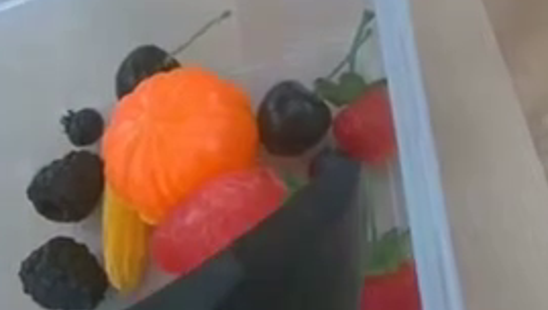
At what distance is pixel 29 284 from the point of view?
235mm

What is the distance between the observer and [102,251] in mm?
250

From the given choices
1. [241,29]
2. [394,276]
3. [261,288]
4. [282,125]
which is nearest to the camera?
[261,288]

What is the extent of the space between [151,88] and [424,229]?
111 mm

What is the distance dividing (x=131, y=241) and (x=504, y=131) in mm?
125

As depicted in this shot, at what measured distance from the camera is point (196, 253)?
193 millimetres

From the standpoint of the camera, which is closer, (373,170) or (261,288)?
(261,288)

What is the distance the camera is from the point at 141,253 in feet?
0.756

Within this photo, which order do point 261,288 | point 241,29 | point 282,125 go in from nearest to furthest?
point 261,288 < point 282,125 < point 241,29

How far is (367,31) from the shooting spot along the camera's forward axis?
235 millimetres

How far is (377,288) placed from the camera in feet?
0.631

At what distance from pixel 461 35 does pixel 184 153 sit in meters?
0.102

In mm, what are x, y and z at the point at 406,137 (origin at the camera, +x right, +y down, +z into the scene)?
(29, -4, 144)

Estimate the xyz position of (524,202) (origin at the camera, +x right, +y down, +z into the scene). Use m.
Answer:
(0.077, 0.015, 0.198)

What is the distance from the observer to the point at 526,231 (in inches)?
7.67

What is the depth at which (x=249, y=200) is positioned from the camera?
193 millimetres

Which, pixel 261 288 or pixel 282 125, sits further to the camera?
pixel 282 125

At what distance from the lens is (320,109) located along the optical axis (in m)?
0.214

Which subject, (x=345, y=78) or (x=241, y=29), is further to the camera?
(x=241, y=29)

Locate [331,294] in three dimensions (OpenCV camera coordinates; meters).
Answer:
(0.007, 0.017, 0.084)

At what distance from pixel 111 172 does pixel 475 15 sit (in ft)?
0.430

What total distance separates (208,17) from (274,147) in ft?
0.177
